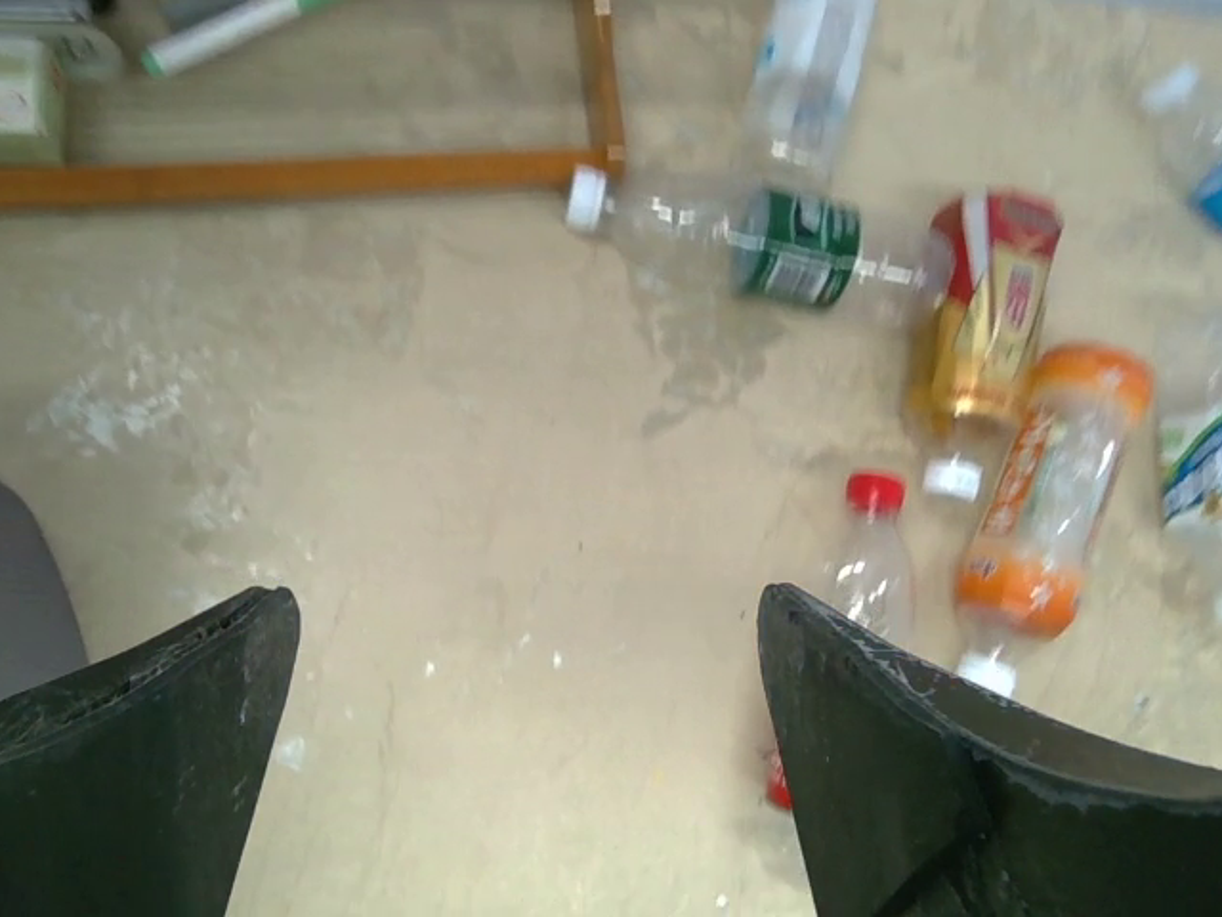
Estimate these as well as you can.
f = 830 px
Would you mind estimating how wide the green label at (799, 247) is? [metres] 0.067 metres
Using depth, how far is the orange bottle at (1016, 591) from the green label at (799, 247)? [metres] 0.226 metres
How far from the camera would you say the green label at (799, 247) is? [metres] 0.458 metres
